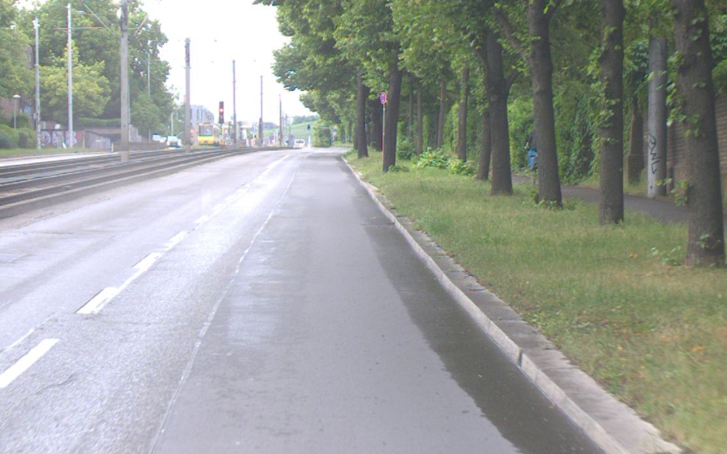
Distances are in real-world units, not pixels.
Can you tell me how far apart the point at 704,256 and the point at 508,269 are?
6.39 feet

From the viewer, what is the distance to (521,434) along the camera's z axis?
11324mm

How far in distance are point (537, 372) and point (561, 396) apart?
50.7 inches

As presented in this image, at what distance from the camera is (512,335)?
53.8ft

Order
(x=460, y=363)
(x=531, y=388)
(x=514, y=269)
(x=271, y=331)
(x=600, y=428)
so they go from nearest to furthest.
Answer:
(x=600, y=428)
(x=531, y=388)
(x=460, y=363)
(x=271, y=331)
(x=514, y=269)

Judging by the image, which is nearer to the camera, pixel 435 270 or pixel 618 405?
pixel 618 405

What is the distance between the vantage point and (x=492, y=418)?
1196cm

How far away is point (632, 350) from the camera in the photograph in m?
13.9

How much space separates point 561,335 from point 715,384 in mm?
3744

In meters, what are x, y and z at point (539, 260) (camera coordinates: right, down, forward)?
(1.75, 0.34, 22.54)

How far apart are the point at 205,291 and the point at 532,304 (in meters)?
4.05

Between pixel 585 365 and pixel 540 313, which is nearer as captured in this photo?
pixel 585 365

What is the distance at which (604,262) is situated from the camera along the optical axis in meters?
22.2

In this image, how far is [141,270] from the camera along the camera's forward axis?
24.0 metres

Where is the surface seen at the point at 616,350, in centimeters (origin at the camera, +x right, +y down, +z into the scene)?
(155, 75, 1387)

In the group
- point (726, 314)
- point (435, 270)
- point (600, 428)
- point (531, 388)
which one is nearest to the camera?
point (600, 428)

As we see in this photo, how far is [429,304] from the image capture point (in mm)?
19843

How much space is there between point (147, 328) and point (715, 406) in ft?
23.4

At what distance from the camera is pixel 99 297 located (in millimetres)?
19925

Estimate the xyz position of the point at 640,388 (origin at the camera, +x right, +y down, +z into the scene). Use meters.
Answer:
(1.50, 0.87, 12.29)

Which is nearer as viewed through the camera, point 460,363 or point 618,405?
point 618,405

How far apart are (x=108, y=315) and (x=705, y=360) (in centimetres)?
667

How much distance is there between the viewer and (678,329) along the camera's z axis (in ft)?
49.3
